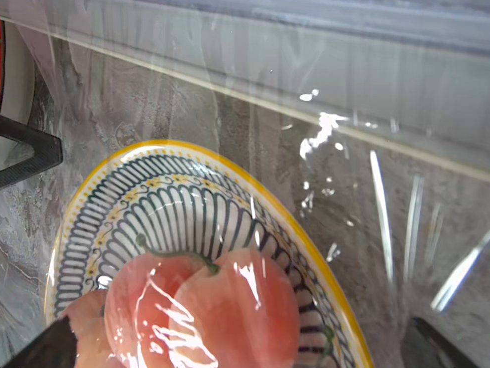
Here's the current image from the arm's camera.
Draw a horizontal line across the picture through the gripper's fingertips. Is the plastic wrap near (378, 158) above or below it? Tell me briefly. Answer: The plastic wrap near (378, 158) appears above the gripper's fingertips in the picture.
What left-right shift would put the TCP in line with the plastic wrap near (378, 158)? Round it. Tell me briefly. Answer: Estimate: 6 centimetres to the right.
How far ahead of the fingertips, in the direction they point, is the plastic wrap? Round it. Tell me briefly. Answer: 6 centimetres along the approach axis.
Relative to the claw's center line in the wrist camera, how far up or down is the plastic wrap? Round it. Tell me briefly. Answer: Target offset 2 centimetres up.
